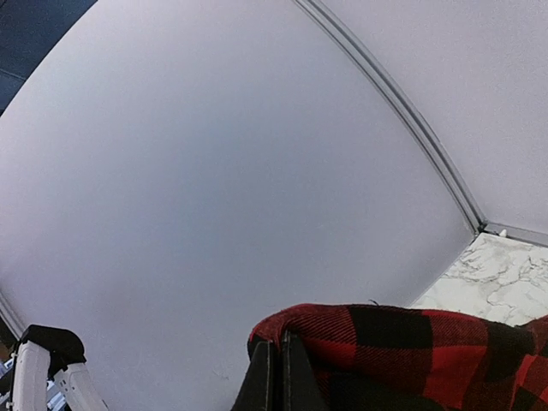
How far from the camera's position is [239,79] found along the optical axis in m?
0.514

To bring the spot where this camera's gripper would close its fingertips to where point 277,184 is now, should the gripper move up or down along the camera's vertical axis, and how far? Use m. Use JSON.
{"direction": "up", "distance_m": 0.086}

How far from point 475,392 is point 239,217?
1.496 ft

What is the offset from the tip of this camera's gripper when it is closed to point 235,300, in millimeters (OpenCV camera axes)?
(-60, 131, 443)

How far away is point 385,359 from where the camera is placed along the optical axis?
0.095 m

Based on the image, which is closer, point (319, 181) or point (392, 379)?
point (392, 379)

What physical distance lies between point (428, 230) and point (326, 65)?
0.384 meters

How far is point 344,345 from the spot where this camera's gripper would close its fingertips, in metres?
0.026

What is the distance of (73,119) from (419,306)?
77.0 cm

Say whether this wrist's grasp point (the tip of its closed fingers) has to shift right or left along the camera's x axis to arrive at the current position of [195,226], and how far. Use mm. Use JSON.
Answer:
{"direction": "left", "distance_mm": 131}

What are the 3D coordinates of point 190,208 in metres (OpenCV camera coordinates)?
(-0.139, 0.009, 0.526)

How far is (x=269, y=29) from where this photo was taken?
0.509m

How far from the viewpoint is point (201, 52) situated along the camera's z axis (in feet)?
1.671

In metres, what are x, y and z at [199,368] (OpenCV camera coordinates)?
(-0.143, 0.348, 0.546)

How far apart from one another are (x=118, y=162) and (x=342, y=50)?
48.7 centimetres

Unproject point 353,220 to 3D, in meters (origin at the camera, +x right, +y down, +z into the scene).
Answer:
(0.160, 0.031, 0.532)

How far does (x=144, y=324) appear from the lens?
538 mm

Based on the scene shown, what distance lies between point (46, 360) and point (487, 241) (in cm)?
79.8

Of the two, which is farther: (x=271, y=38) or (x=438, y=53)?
(x=271, y=38)

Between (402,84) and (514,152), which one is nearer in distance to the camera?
(514,152)

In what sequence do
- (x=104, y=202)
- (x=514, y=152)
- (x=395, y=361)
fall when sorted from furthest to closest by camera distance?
(x=104, y=202), (x=514, y=152), (x=395, y=361)

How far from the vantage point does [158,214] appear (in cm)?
52.5

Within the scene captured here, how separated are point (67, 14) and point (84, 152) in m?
1.606

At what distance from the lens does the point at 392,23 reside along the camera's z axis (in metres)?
0.371

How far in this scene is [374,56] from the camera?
489 millimetres

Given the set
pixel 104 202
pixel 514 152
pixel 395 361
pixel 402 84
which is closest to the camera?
pixel 395 361

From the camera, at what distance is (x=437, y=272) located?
20.19 inches
